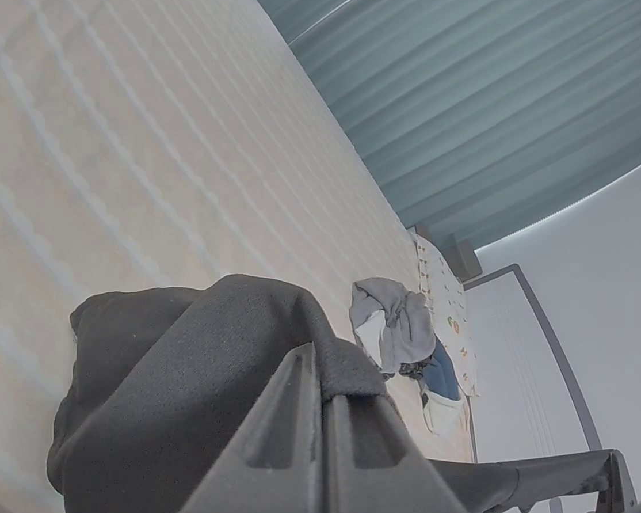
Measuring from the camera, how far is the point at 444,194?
5.585 ft

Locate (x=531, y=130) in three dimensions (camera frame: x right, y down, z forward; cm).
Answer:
(120.0, -65.8, 136.3)

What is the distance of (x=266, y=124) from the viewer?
2.139 ft

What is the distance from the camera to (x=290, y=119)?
2.590ft

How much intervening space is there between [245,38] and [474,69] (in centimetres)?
119.9

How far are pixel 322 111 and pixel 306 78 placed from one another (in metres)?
0.19

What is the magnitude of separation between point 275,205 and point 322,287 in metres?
0.19

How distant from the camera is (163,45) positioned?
16.30 inches

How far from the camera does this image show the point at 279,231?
21.41 inches

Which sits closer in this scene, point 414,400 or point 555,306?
point 414,400

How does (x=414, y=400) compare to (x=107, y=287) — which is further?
(x=414, y=400)

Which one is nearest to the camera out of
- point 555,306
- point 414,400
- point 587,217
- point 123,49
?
point 123,49

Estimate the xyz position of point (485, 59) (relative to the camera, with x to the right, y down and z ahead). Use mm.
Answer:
(874, -982, 1203)

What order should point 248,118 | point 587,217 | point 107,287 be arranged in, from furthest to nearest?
1. point 587,217
2. point 248,118
3. point 107,287

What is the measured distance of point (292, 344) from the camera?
119 millimetres

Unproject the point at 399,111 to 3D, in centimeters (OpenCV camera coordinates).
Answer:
(43.7, -77.7, 146.5)

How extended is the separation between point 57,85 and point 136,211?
18.2cm

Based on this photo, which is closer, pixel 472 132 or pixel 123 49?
pixel 123 49

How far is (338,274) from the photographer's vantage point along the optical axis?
2.220ft

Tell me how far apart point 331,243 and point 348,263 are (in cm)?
7.5

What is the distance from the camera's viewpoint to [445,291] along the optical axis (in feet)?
3.99

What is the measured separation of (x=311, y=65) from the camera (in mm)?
1407

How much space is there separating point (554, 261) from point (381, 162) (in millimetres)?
1122
